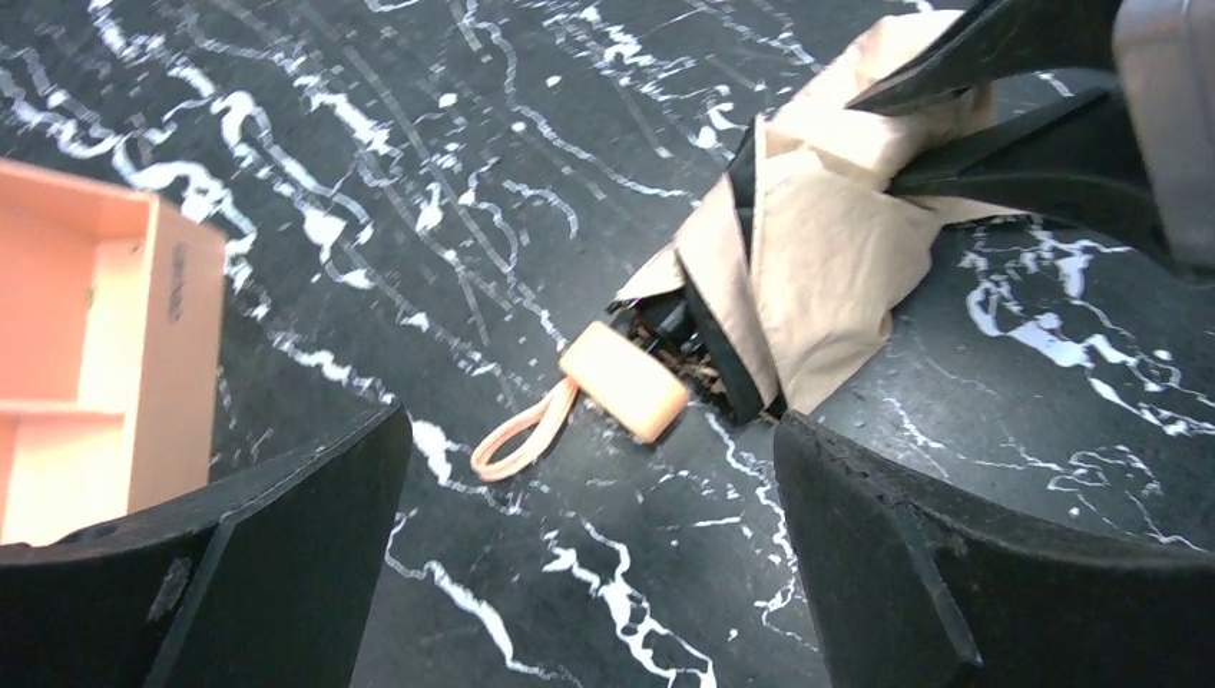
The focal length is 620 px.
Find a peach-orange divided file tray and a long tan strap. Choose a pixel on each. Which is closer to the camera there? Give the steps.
Peach-orange divided file tray: at (112, 265), depth ≈ 27.1 cm
Long tan strap: at (546, 414), depth ≈ 24.6 cm
Compare the depths: 24.6 < 27.1
Closer to the camera: long tan strap
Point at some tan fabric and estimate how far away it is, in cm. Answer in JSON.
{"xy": [841, 261], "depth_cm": 18.2}
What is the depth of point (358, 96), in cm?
28.5
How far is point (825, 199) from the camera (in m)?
0.17
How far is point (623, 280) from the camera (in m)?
0.26
